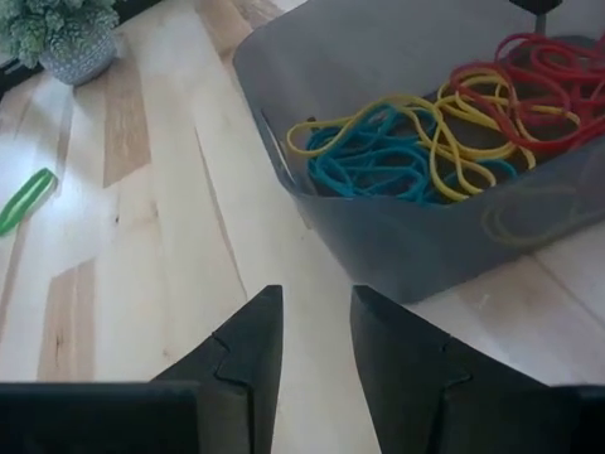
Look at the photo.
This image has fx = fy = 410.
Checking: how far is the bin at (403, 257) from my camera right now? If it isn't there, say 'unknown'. approx. 149 mm
